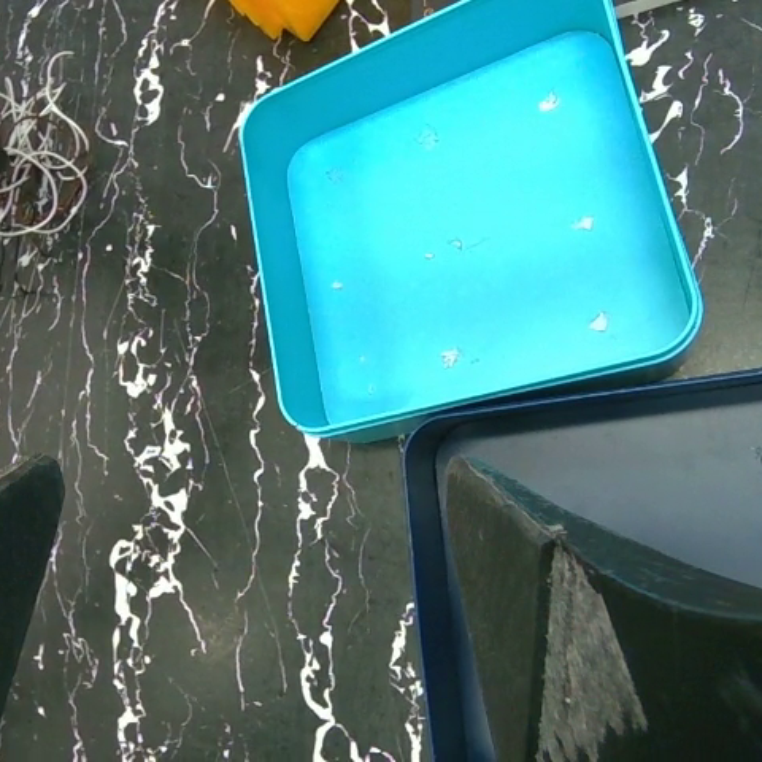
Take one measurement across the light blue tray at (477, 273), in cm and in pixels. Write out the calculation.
Physical size ~ 19.6 cm
Edge pixels: (259, 257), (656, 165)
Size in the image = sqrt((656 - 259)**2 + (257 - 165)**2) = 408 px
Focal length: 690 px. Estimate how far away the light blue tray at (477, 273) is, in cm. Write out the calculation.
Depth = focal length * physical size / size in the image = 690 * 19.6 / 408 = 33.1 cm
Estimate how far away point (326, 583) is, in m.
0.372
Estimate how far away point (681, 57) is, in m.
0.321
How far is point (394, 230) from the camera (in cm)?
37.7
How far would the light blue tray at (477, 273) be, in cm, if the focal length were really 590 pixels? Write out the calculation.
Depth = focal length * physical size / size in the image = 590 * 19.6 / 408 = 28.3 cm
